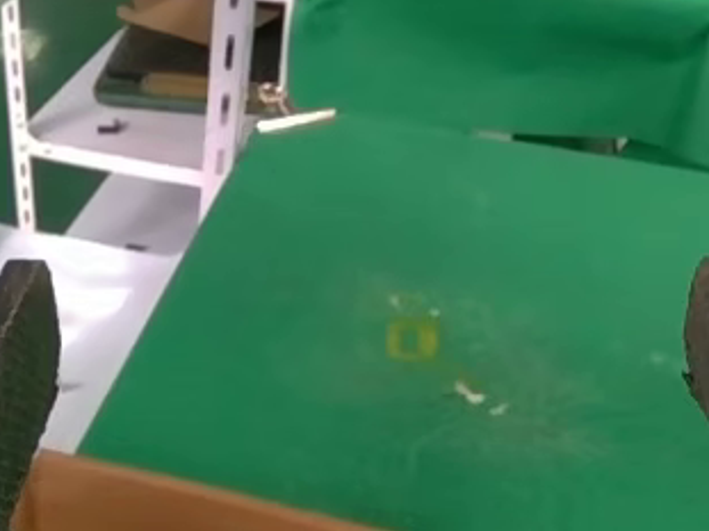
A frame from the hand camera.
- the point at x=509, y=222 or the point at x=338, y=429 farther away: The point at x=509, y=222.
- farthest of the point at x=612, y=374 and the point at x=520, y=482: The point at x=612, y=374.
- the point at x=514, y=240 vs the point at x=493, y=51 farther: The point at x=493, y=51.
